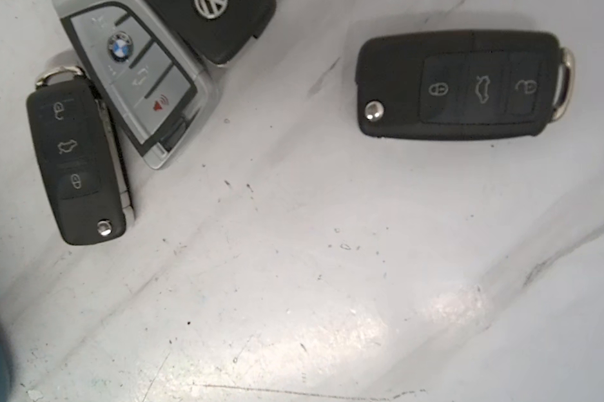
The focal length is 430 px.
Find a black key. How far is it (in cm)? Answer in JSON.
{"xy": [71, 122], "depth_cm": 17.3}
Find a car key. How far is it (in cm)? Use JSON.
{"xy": [462, 84], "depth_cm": 14.1}
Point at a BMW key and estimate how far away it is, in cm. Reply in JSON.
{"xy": [153, 79], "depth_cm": 16.4}
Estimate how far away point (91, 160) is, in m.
0.174
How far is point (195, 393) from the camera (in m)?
0.207
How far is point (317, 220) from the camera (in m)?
0.178
